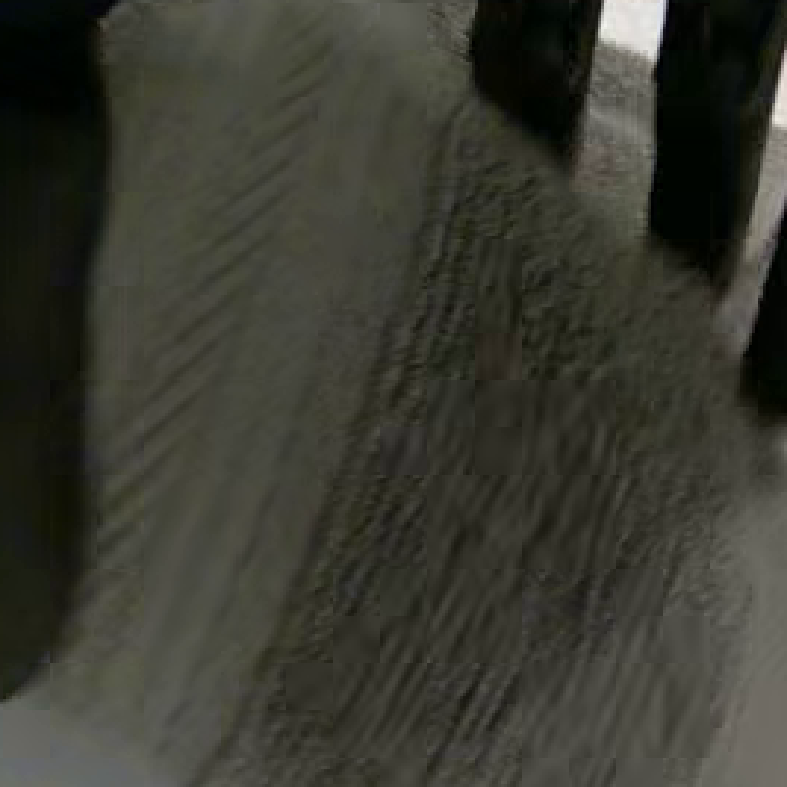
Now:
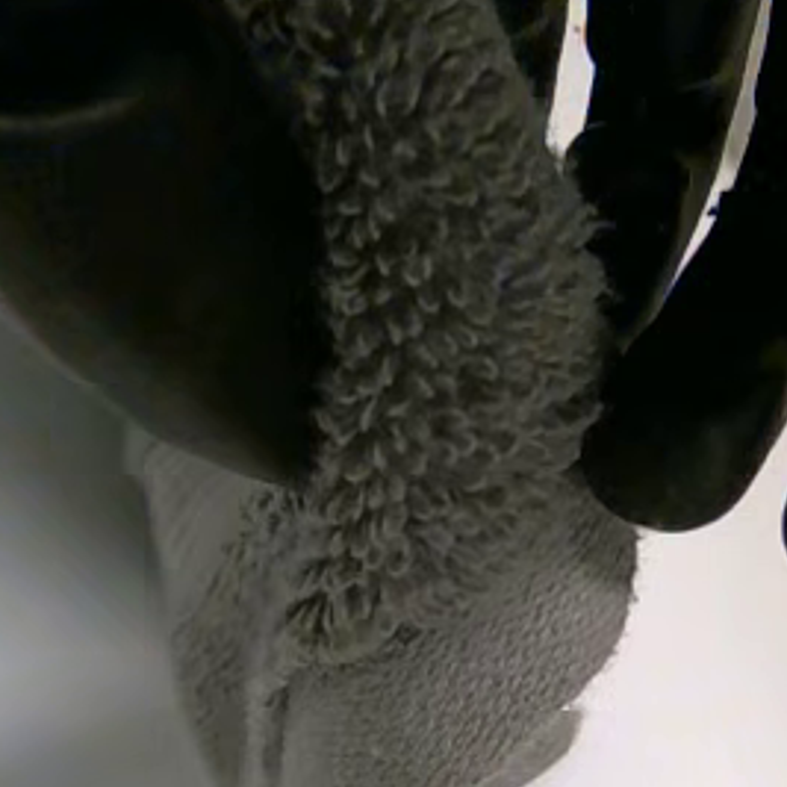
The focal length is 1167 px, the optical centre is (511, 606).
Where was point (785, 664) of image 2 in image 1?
out of view
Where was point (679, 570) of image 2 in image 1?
out of view
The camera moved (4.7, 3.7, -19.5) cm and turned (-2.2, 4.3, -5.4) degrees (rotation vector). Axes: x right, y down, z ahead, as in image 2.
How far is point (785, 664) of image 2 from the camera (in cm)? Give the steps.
Match in image 1: out of view, so can't triangulate
Depth ~ 56.2 cm
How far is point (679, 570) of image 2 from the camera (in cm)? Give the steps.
Match in image 1: out of view, so can't triangulate
Depth ~ 52.8 cm
